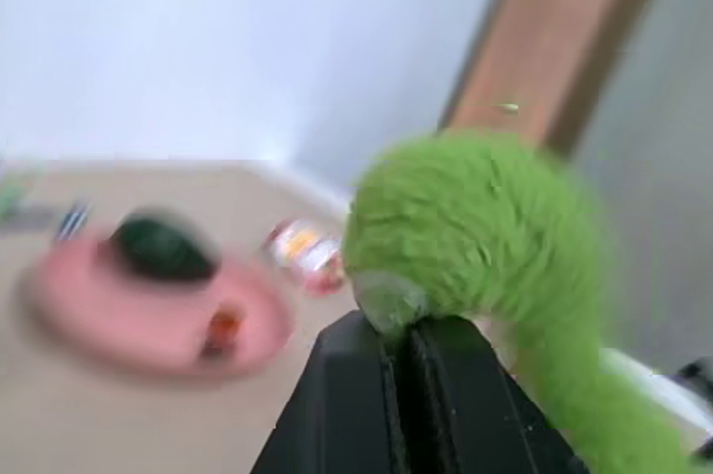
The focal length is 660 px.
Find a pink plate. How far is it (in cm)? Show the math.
Location: (100, 320)
Edges: (31, 288), (291, 330)
Size in pixels = √((291 − 31)² + (330 − 288)²) = 263 px
True size ≈ 19.3 cm
Depth = focal length × true size / size in pixels = 660 × 19.3 / 263 = 48.4 cm
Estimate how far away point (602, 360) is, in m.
0.106
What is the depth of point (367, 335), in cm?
8.6
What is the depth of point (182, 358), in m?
0.441
